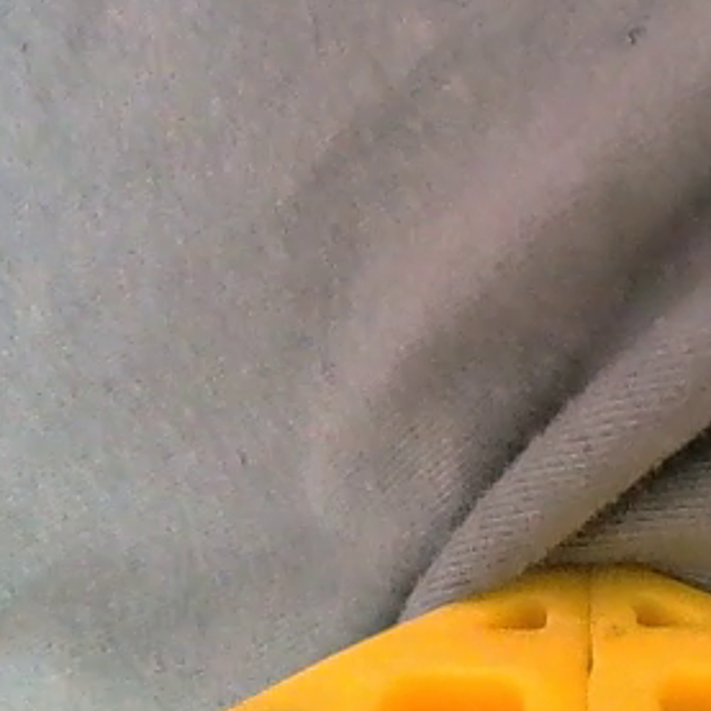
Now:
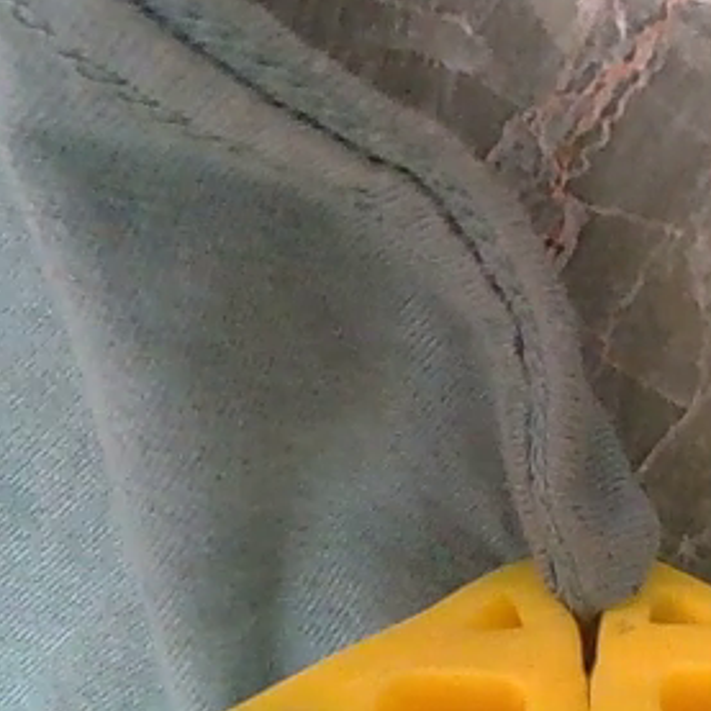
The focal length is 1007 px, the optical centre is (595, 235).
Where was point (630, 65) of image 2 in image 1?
out of view
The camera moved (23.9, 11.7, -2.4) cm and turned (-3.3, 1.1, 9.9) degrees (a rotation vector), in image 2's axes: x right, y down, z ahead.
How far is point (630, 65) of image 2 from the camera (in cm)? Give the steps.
Same point in image 1: out of view, so can't triangulate
Depth by eye: about 8.6 cm
